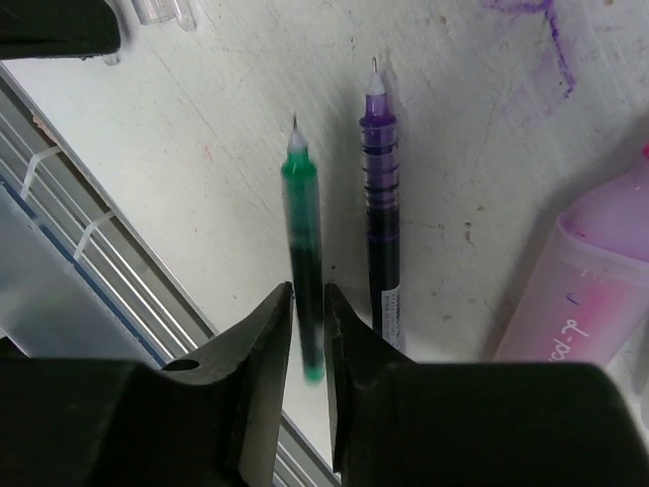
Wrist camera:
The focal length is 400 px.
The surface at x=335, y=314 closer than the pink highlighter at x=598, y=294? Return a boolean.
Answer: false
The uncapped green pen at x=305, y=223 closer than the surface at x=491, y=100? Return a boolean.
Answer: false
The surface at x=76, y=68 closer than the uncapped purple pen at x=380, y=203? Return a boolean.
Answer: false
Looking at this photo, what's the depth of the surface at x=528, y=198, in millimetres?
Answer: About 94mm from the camera.
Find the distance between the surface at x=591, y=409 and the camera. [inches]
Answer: Around 1.3in.
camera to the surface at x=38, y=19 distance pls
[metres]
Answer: That's 0.104m.
